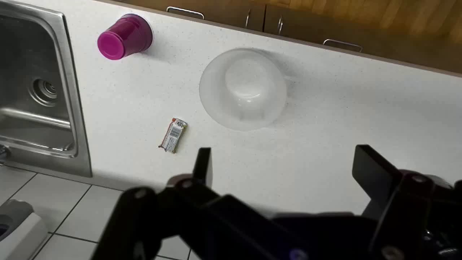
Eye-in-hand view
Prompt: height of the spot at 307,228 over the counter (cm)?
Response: 56.9

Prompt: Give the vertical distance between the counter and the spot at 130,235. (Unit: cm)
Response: 58.0

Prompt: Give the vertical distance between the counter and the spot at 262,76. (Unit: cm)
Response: 0.0

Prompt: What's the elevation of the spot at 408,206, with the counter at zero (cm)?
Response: 56.1

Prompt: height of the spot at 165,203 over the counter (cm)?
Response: 55.5

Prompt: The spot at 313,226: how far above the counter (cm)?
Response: 56.8

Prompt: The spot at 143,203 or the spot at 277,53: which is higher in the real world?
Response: spot at 143,203

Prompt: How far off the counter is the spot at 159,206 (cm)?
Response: 55.7

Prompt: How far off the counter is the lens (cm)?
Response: 62.8

